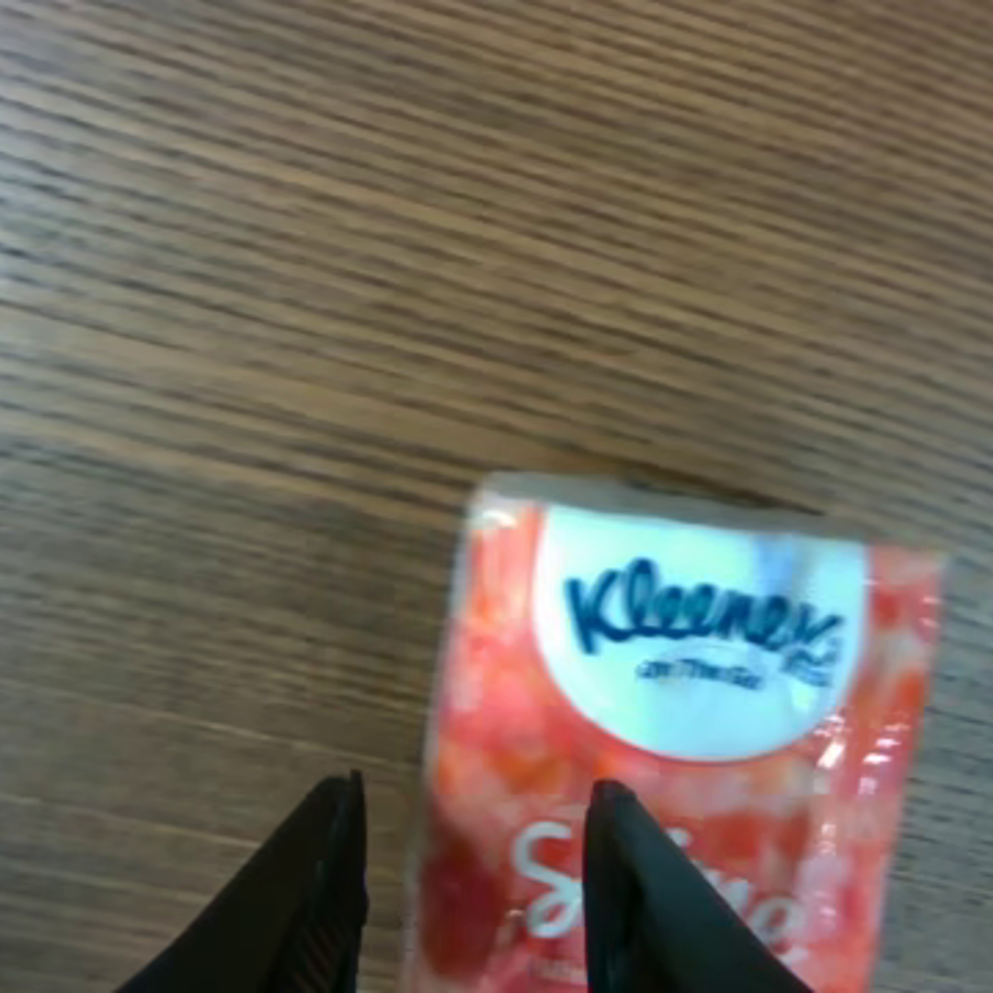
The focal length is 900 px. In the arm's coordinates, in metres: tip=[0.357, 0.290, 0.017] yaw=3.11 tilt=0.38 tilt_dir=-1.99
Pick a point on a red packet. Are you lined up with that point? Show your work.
Red packet: at (688, 657)
Going straight down, the gripper lands at: (445, 737)
Error right in the picture ≈ 0.022 m
Error up in the picture ≈ 0.018 m
Picture right, in the arm's axes = (cos(yaw), sin(yaw)) = (cos(3.11), sin(3.11)) = (-1.000, 0.032)
Picture up, in the arm's axes = (-sin(yaw), cos(yaw)) = (-0.032, -1.000)
Move = error right * picture right + error up * picture up = 0.022 * (-1.000, 0.032) + 0.018 * (-0.032, -1.000) = (-0.023, -0.017) m
Target = tip + move = (0.357, 0.290) + (-0.023, -0.017) = (0.334, 0.273) m
Distance to move = sqrt((-0.023)^2 + (-0.017)^2) = 0.029 m
Lined up (within 0.02 m)? 0.029 >= 0.02, so no
